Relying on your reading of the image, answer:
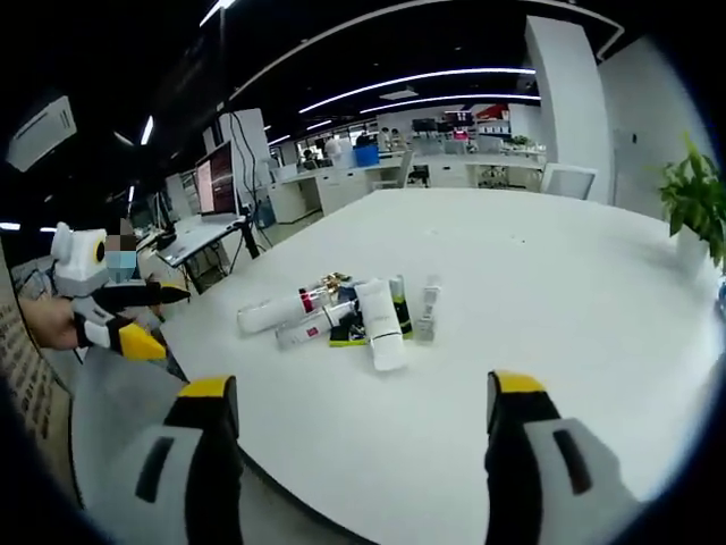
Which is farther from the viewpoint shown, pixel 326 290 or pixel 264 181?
pixel 264 181

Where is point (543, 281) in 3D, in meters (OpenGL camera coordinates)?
(0.324, -0.018, -0.333)

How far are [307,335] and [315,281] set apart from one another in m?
0.181

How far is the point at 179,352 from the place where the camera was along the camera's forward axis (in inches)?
13.52

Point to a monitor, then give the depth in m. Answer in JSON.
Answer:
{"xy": [218, 178], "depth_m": 0.615}

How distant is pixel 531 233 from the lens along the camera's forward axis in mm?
496

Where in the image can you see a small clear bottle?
(427, 309)

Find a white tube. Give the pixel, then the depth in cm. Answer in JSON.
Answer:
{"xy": [379, 323], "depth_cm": 29.8}

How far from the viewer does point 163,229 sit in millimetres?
1162

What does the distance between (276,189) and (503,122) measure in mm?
5293

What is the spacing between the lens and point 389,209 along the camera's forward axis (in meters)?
0.864

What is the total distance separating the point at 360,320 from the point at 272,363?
0.474 feet

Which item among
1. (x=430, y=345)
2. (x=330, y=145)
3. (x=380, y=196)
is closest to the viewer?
(x=430, y=345)

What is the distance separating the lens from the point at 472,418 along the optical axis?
0.604 ft

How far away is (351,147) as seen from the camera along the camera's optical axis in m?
2.870

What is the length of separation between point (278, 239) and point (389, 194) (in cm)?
246.8

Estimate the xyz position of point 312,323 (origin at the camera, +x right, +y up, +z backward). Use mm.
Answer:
(-69, -74, -328)

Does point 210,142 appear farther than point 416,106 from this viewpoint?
No

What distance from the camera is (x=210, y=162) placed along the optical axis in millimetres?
626

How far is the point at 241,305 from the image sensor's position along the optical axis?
18.02 inches
